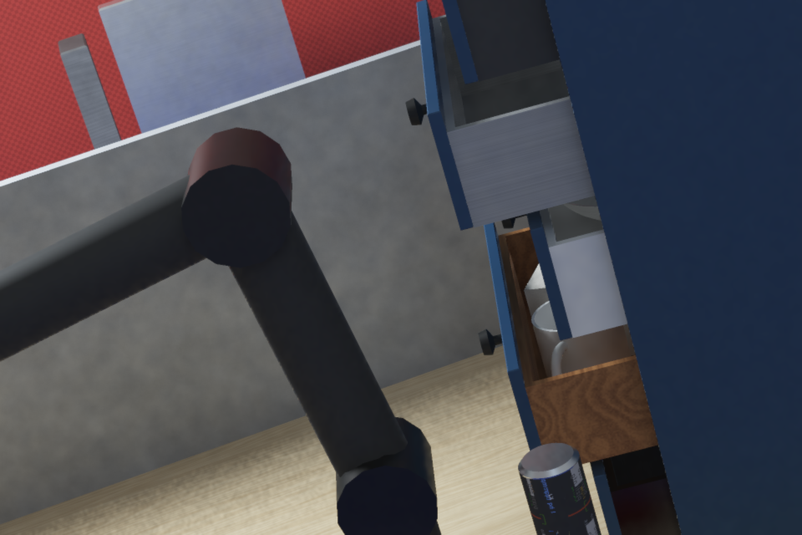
**If you stretched a string from the point at [599, 340] straight to the point at [682, 85], how long would it be (metres)? Roughly is fine.**
about 0.3 m

**Distance of the point at [498, 502] from the lens (metres)? Roughly is fine.**
about 2.0 m

**So how far away from us is the point at [631, 470] in this picture (metres)? Roughly is fine.**
about 2.0 m

